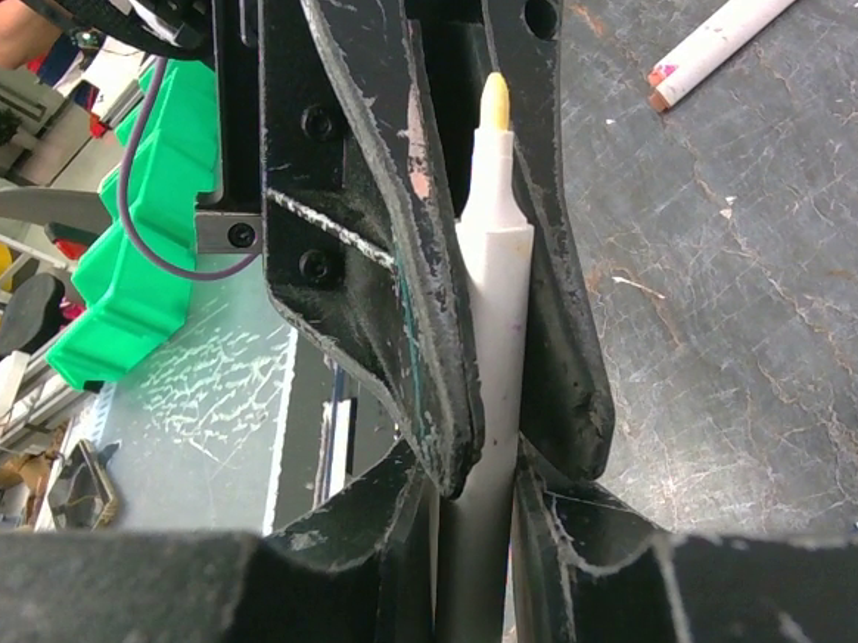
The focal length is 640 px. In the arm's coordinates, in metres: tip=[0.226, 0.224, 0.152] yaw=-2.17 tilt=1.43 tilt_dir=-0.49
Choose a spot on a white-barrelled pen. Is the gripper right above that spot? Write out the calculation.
White-barrelled pen: pixel (491, 230)
Spot straight below the gripper: (475, 418)
Offset right in the image ≈ 0.040 m
Offset up in the image ≈ 0.003 m
Image right, in the arm's axes = (cos(yaw), sin(yaw)) = (cos(-2.17), sin(-2.17)) = (-0.564, -0.826)
Image up, in the arm's axes = (-sin(yaw), cos(yaw)) = (0.826, -0.564)
Move = offset right × image right + offset up × image up = 0.040 × (-0.564, -0.826) + 0.003 × (0.826, -0.564) = (-0.020, -0.035) m
Target = tip + move = (0.226, 0.224) + (-0.020, -0.035) = (0.206, 0.189) m
Length of the move = √((-0.020)² + (-0.035)²) = 0.040 m
Lined up (within 0.02 m)? 0.040 ≥ 0.02, so no
